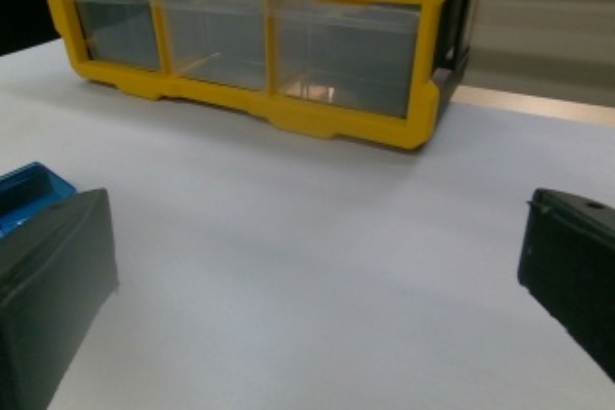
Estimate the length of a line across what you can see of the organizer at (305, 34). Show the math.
True size ≈ 40.3 cm
Edge pixels: (65, 44), (467, 44)
Size in the image = 467 − 65 = 402 px
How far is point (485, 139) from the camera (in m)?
0.339
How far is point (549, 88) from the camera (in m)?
1.002
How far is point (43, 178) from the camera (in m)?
0.282
